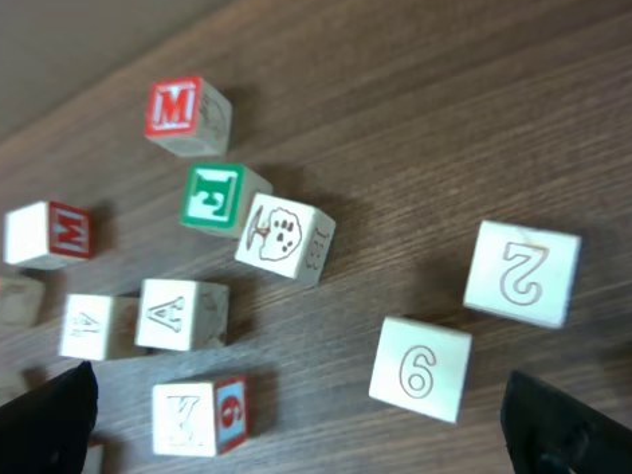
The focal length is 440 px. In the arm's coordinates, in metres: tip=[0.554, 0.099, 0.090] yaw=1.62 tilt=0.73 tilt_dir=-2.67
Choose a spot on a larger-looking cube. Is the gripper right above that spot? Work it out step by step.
Larger-looking cube: at (200, 407)
Where the gripper would land: (365, 367)
Offset right in the picture ≈ -0.070 m
Offset up in the picture ≈ -0.018 m
Picture right, in the arm's axes = (cos(yaw), sin(yaw)) = (cos(1.62), sin(1.62)) = (-0.049, 0.999)
Picture up, in the arm's axes = (-sin(yaw), cos(yaw)) = (-0.999, -0.049)
Move = offset right × picture right + offset up × picture up = -0.070 × (-0.049, 0.999) + (-0.018) × (-0.999, -0.049) = (0.021, -0.069) m
New position = tip + move = (0.554, 0.099) + (0.021, -0.069) = (0.575, 0.030) m
Length of the move = √(0.021² + (-0.069)²) = 0.072 m
Lined up (within 0.02 m)? 0.072 ≥ 0.02, so no
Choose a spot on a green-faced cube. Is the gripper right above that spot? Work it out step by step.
Green-faced cube: at (224, 185)
Where the gripper would land: (365, 367)
Offset right in the picture ≈ -0.062 m
Offset up in the picture ≈ 0.077 m
Picture right, in the arm's axes = (cos(yaw), sin(yaw)) = (cos(1.62), sin(1.62)) = (-0.049, 0.999)
Picture up, in the arm's axes = (-sin(yaw), cos(yaw)) = (-0.999, -0.049)
Move = offset right × picture right + offset up × picture up = -0.062 × (-0.049, 0.999) + 0.077 × (-0.999, -0.049) = (-0.074, -0.066) m
New position = tip + move = (0.554, 0.099) + (-0.074, -0.066) = (0.480, 0.033) m
Length of the move = √((-0.074)² + (-0.066)²) = 0.099 m
Lined up (within 0.02 m)? 0.099 ≥ 0.02, so no
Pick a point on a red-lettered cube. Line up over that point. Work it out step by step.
Red-lettered cube: at (48, 227)
Where the gripper would land: (365, 367)
Offset right in the picture ≈ -0.173 m
Offset up in the picture ≈ 0.068 m
Picture right, in the arm's axes = (cos(yaw), sin(yaw)) = (cos(1.62), sin(1.62)) = (-0.049, 0.999)
Picture up, in the arm's axes = (-sin(yaw), cos(yaw)) = (-0.999, -0.049)
Move = offset right × picture right + offset up × picture up = -0.173 × (-0.049, 0.999) + 0.068 × (-0.999, -0.049) = (-0.059, -0.176) m
New position = tip + move = (0.554, 0.099) + (-0.059, -0.176) = (0.495, -0.077) m
Length of the move = √((-0.059)² + (-0.176)²) = 0.186 m
Lined up already (within 0.02 m)? 0.186 ≥ 0.02, so no
